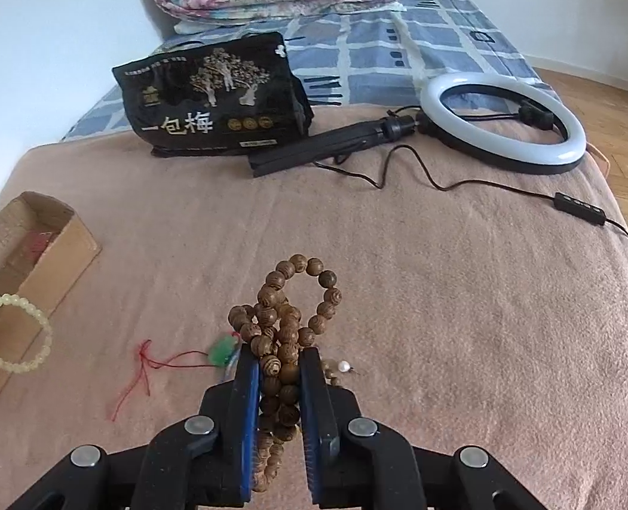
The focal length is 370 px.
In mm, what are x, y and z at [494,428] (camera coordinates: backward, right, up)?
(-224, 135, -124)

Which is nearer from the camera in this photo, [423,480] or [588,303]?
[423,480]

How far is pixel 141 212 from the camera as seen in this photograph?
41.3cm

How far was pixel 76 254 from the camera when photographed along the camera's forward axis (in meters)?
0.347

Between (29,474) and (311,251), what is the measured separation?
353 mm

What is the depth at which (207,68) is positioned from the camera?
37.2 centimetres

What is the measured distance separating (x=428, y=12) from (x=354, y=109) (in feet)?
2.331

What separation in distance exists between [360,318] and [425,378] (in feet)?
0.240

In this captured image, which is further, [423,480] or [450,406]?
[450,406]

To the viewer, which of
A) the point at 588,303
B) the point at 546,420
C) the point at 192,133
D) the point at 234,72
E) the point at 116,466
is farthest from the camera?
the point at 192,133

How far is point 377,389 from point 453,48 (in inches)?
29.49

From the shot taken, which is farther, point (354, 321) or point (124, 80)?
point (124, 80)

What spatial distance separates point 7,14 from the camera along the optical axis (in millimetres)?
419

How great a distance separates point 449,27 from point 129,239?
90.9cm

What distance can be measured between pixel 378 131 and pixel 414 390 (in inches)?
11.90

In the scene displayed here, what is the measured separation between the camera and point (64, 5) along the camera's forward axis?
1.851 feet

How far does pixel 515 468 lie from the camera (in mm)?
202

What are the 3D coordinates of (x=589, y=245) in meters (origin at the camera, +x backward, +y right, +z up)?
(-0.310, 0.294, 0.011)

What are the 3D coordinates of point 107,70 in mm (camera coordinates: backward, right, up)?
(-766, -529, 493)

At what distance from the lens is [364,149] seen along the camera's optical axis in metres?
0.436

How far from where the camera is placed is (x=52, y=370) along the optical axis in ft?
0.934

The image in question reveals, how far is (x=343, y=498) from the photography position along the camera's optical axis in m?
0.063

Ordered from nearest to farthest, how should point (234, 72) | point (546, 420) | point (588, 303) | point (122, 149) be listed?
point (546, 420) < point (588, 303) < point (234, 72) < point (122, 149)
